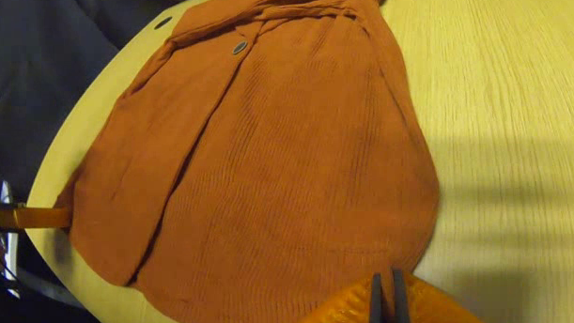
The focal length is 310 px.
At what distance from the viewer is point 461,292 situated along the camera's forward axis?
0.413 feet

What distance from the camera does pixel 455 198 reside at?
15.6cm

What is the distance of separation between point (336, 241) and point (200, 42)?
380 mm

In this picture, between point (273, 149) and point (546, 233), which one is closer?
point (546, 233)

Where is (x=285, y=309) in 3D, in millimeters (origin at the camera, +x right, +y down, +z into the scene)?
(-8, 94, 153)

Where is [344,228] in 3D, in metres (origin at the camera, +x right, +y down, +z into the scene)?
(0.032, 0.045, 0.169)

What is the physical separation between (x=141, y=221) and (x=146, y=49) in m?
0.52

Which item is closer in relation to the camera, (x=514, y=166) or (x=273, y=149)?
(x=514, y=166)

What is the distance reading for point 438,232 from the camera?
0.15 meters

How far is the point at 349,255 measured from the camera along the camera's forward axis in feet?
0.52

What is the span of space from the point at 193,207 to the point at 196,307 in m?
0.08

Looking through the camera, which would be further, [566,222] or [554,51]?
[554,51]

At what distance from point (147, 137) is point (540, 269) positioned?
36.0 cm

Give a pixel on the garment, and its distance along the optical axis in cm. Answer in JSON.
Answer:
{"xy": [275, 162], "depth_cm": 21.3}

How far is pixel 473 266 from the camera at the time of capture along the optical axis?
130 mm

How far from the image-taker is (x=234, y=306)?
0.17 metres

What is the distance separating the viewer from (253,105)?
0.844 ft

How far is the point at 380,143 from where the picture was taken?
19.3cm
